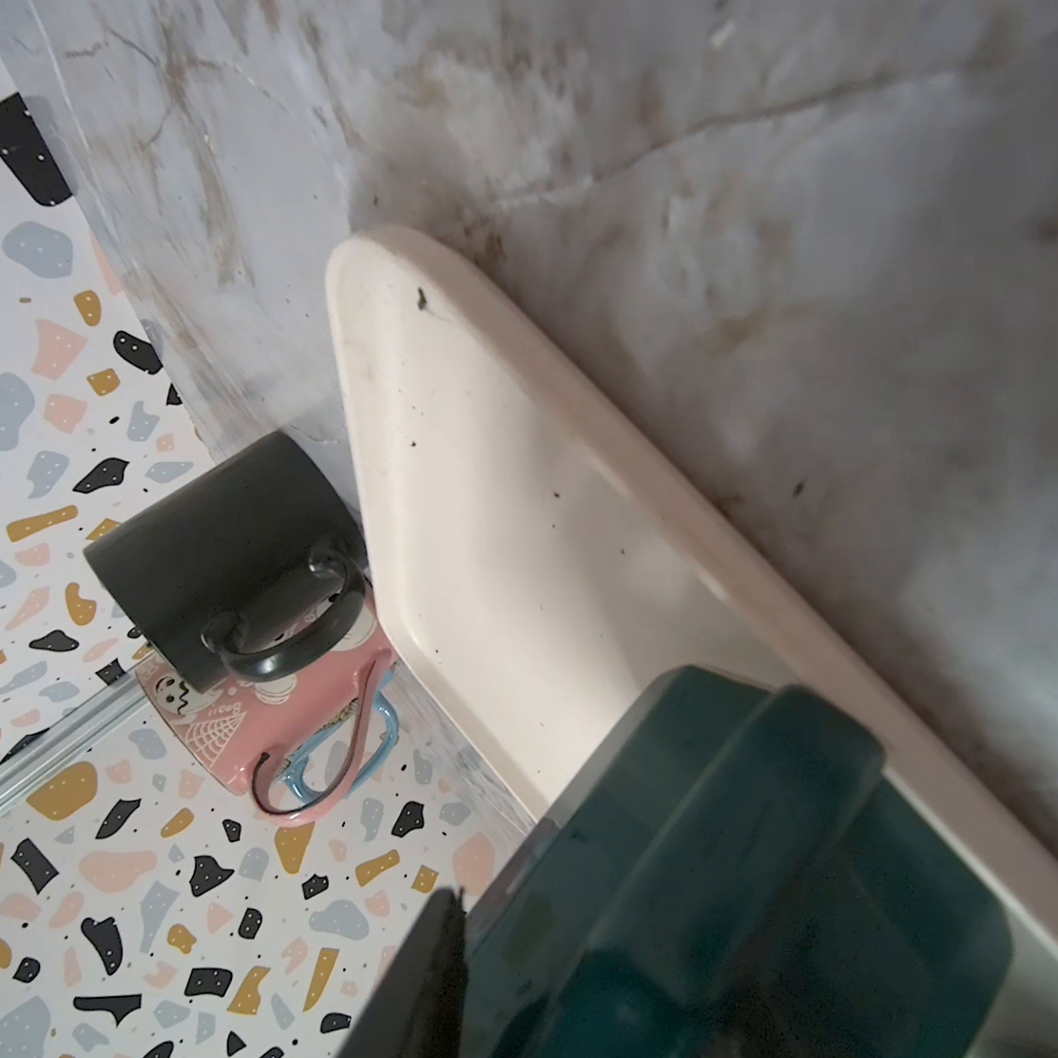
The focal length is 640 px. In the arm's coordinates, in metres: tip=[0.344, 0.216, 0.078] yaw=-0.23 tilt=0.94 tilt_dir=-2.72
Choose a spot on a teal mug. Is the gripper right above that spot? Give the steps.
Teal mug: at (732, 879)
Going straight down, the gripper lands at: (791, 657)
Gap right in the image ≈ 0.013 m, ignoring height (the point only appears left of the landing spot because of the viewpoint)
Gap up in the image ≈ 0.025 m, ignoring height (the point only appears below the landing spot because of the viewpoint)
Image right, in the arm's axes = (cos(yaw), sin(yaw)) = (cos(-0.23), sin(-0.23)) = (0.974, -0.228)
Image up, in the arm's axes = (-sin(yaw), cos(yaw)) = (0.228, 0.974)
Move = gap right × image right + gap up × image up = 0.013 × (0.974, -0.228) + 0.025 × (0.228, 0.974) = (0.018, 0.021) m
Target = tip + move = (0.344, 0.216) + (0.018, 0.021) = (0.362, 0.237) m
Length of the move = √(0.018² + 0.021²) = 0.028 m
Lined up (within 0.02 m)? 0.028 ≥ 0.02, so no
